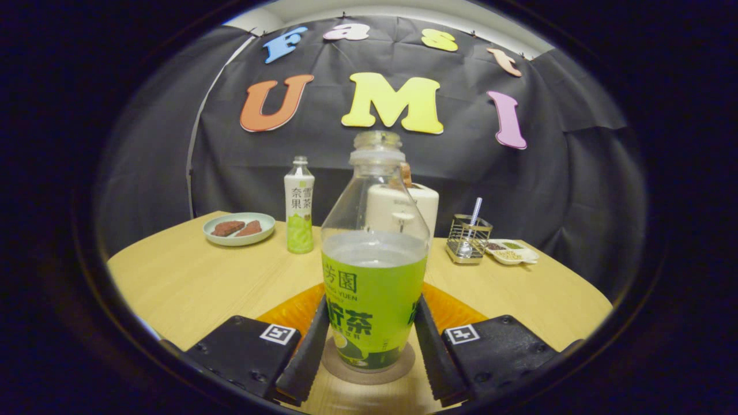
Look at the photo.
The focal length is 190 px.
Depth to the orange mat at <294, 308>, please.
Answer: It's 96 millimeters away.
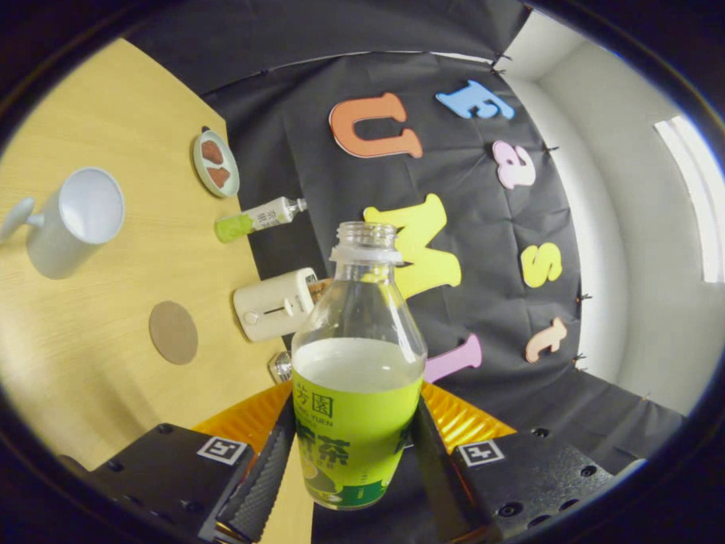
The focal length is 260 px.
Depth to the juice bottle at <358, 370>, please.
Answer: It's 92 millimeters away.
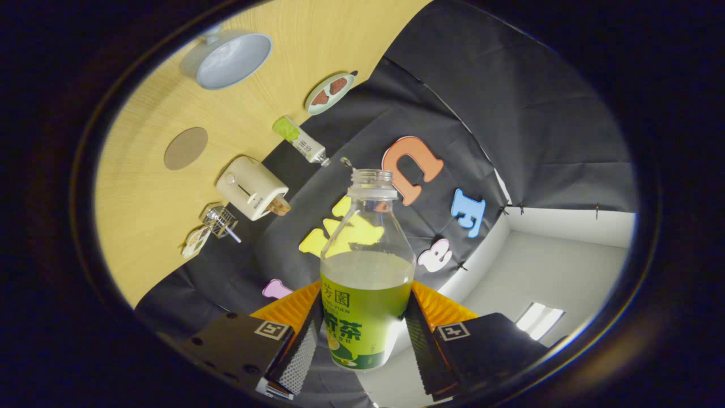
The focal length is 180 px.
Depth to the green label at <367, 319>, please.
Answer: It's 90 millimeters away.
